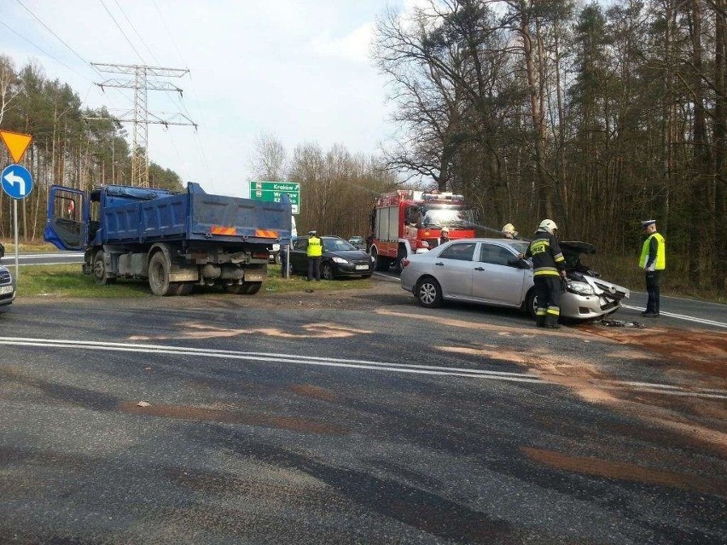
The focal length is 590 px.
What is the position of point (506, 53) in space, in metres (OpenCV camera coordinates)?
(6.32, -9.70, 26.20)

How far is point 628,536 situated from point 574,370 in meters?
3.80

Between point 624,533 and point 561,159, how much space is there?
77.3 feet

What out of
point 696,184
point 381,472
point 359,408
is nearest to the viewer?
point 381,472

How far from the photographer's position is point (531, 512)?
3.26 m

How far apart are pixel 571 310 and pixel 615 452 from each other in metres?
5.78

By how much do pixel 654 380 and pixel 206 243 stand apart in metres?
9.67

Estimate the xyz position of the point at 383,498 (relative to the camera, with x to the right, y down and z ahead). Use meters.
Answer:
(0.11, 1.29, 3.39)

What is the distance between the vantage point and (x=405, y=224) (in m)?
20.7

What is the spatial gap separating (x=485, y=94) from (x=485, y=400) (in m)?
24.2

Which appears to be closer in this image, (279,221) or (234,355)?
(234,355)

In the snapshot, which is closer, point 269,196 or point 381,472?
point 381,472

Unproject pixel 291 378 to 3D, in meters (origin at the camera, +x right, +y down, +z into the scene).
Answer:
(-0.74, 1.08, 6.05)

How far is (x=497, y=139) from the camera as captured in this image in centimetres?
2619

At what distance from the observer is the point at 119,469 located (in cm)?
376

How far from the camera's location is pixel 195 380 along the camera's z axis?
590 cm

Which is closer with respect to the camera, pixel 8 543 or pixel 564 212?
pixel 8 543

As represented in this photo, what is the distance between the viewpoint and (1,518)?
310 cm

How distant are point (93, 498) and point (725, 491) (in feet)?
12.1

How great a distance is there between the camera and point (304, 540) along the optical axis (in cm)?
293

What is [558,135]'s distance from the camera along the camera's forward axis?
25.3 m

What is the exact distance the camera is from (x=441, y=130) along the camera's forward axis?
1355 inches

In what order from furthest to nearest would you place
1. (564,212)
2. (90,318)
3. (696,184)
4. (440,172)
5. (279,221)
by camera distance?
(440,172) > (564,212) > (696,184) > (279,221) > (90,318)
